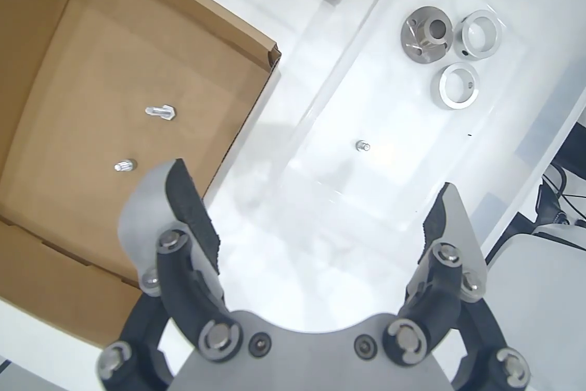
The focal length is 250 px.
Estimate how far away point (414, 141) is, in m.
0.288
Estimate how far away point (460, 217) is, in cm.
10.1
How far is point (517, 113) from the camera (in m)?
0.291
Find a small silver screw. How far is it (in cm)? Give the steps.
Position in the image: (166, 112)
Opposite edges: (145, 112), (175, 112)
Size in the image = 175 - 145 = 30 px
Real size ≈ 2.7 cm
Distance = focal length × real size / size in the image = 250 × 2.7 / 30 = 22.5 cm
